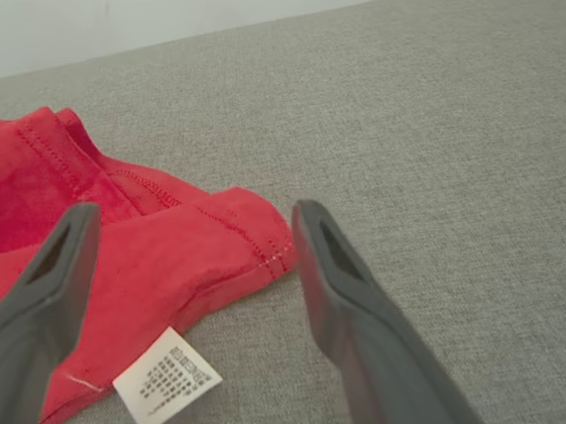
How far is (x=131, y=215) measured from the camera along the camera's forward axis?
0.712 ft

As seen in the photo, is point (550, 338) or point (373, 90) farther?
point (373, 90)

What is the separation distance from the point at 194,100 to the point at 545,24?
0.238 metres

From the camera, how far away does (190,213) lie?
0.196 metres

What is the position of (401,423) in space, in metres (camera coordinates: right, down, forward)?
(0.016, 0.029, 0.069)

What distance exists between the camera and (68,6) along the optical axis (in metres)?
0.547

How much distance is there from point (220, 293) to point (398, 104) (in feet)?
0.508

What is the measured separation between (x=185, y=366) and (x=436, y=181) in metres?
0.138

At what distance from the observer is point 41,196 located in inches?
8.34

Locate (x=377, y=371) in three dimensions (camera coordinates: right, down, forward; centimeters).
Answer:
(1.4, 2.4, 7.6)

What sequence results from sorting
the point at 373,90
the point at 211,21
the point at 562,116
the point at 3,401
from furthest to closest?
1. the point at 211,21
2. the point at 373,90
3. the point at 562,116
4. the point at 3,401

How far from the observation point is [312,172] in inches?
9.24

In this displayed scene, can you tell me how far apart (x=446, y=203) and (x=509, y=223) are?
24mm

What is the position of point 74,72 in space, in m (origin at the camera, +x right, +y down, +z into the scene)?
(-0.171, -0.116, 0.381)

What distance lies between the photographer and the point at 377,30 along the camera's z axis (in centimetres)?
36.7

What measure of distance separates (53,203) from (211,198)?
78 millimetres

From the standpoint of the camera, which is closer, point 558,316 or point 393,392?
point 393,392

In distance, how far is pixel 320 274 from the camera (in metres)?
0.093

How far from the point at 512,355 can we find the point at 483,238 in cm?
4.9

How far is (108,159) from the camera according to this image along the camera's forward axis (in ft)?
0.780

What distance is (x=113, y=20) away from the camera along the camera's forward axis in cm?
56.5

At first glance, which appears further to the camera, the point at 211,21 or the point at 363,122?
the point at 211,21

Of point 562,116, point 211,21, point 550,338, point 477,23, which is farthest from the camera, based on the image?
point 211,21
